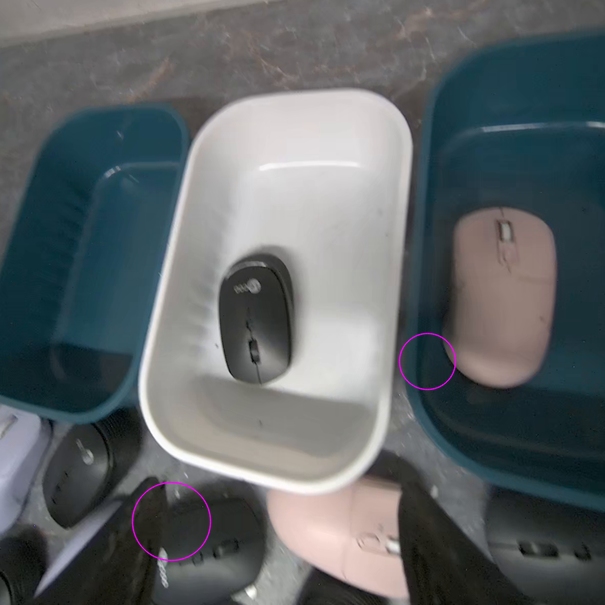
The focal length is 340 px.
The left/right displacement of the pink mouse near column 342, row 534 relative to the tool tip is 0.033 m to the right.
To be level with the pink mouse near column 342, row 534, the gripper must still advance 0.062 m.
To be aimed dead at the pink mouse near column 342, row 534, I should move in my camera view down.
